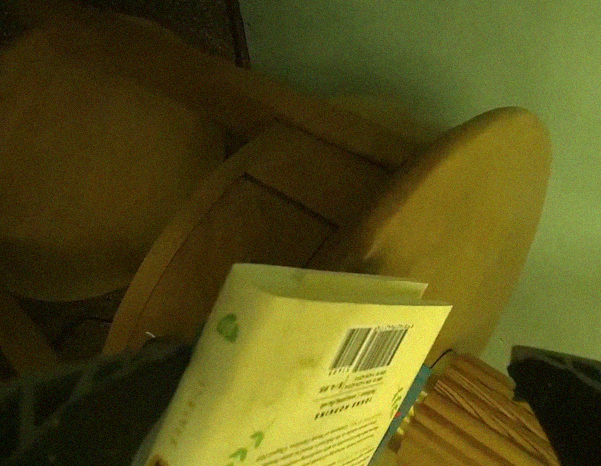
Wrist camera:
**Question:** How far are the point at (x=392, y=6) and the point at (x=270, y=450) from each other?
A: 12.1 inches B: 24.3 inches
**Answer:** B

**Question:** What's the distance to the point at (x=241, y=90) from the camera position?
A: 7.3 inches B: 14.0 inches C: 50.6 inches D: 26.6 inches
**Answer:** B

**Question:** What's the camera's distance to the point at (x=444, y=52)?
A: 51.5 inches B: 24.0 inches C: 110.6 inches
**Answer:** B

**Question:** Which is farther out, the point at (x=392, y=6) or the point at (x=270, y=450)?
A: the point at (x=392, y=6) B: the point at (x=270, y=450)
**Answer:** A

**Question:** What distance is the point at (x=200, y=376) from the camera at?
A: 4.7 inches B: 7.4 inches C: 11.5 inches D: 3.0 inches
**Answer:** A

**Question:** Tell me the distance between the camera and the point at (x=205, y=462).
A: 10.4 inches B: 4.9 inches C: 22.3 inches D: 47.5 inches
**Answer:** B

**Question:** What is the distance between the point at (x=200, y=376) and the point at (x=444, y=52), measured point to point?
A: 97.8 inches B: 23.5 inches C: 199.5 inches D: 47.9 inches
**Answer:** B

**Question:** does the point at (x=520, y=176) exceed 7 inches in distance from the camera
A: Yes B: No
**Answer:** A

